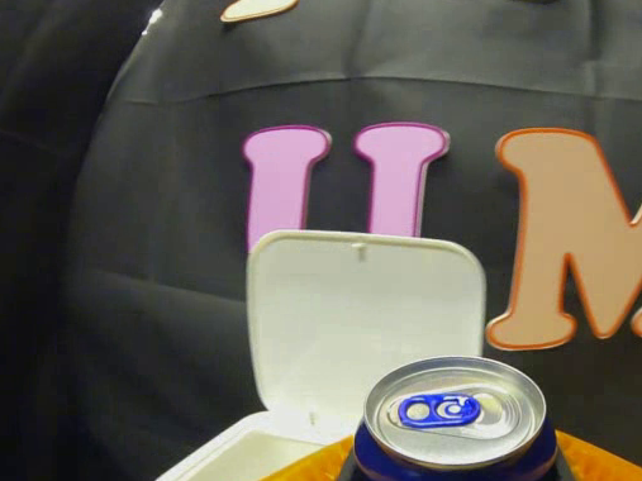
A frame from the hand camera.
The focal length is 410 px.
the point at [399, 243] farther than the pop can at [452, 458] by: 18.5 cm
estimated depth of the point at [624, 29]: 37.5 cm
depth difference (the point at [236, 187] farther than the point at [385, 39]): 8.3 cm
camera range to the point at [157, 387]: 64.6 cm
the point at [456, 144] distance from lens: 45.4 cm
the point at [163, 444] z distance from camera: 65.1 cm
spatial distance the point at [163, 444] to the pop can at [452, 458]: 77.1 cm
